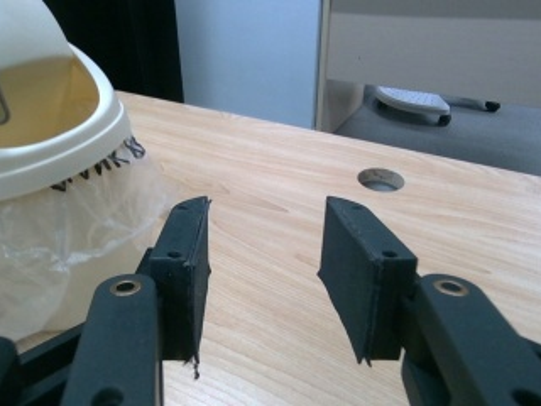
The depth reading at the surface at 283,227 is 35.2 centimeters.
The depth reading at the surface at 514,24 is 117.5 centimeters.
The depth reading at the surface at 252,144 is 49.3 centimeters.
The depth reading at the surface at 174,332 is 7.5 centimeters.
